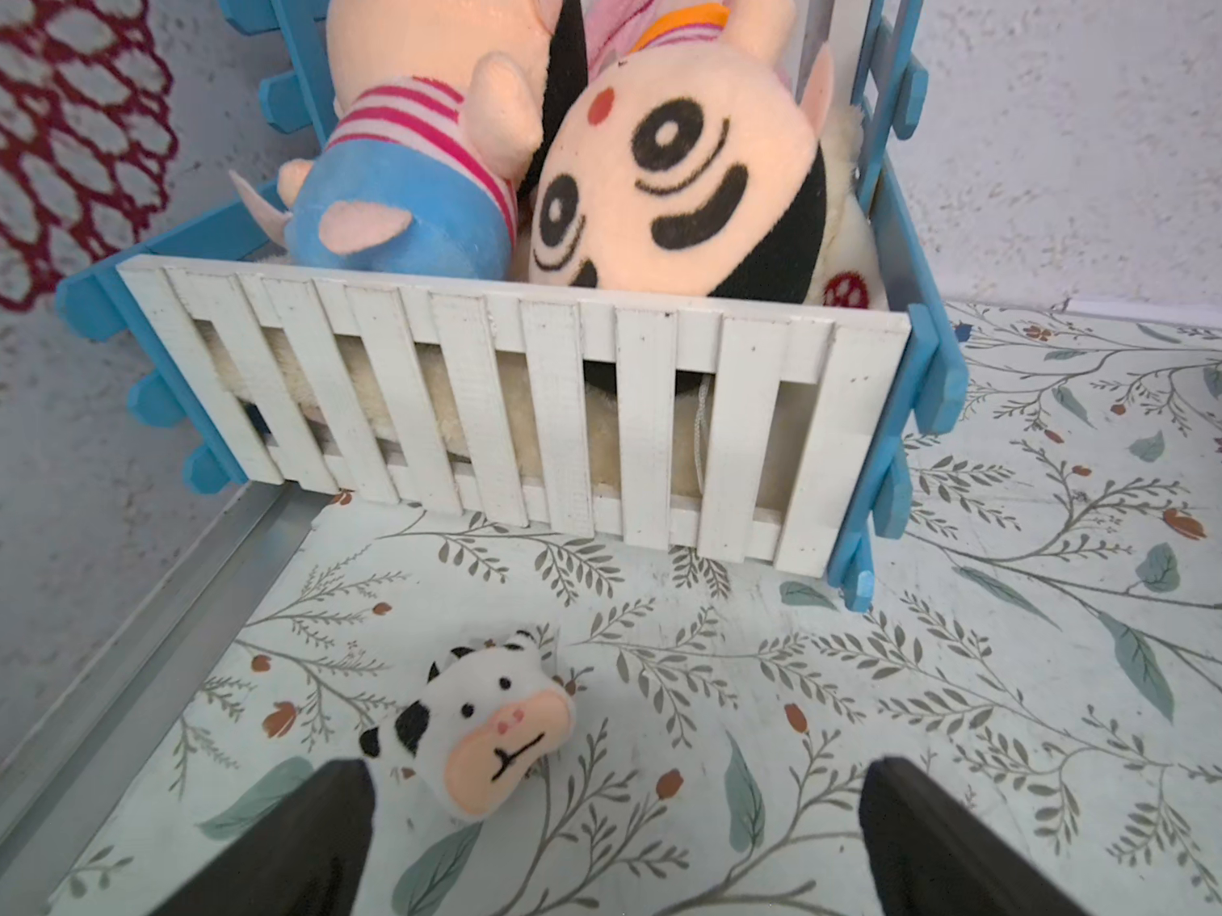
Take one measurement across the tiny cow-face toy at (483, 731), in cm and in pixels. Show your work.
Physical size ≈ 4.0 cm
Endpoints: (429, 675), (524, 773)
Size in the image = √((524 - 429)² + (773 - 675)²) = 136 px
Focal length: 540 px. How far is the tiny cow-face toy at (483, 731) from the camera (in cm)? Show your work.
Depth = focal length · physical size / size in the image = 540 · 4.0 / 136 = 15.9 cm
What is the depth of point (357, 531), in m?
0.234
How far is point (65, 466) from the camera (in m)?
0.236
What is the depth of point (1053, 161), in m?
0.352
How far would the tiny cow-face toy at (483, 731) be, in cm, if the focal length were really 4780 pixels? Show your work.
Depth = focal length · physical size / size in the image = 4780 · 4.0 / 136 = 140.6 cm
